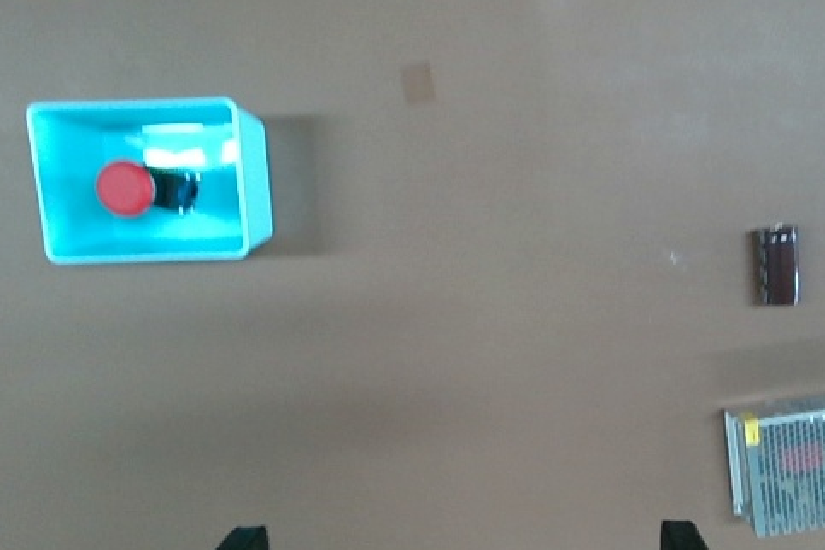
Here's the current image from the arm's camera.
Q1. I'm about to grab the red button. How wide is it, in meters?
A1. 0.039

Q2. The red button is how far from the camera, in meters?
A2. 0.448

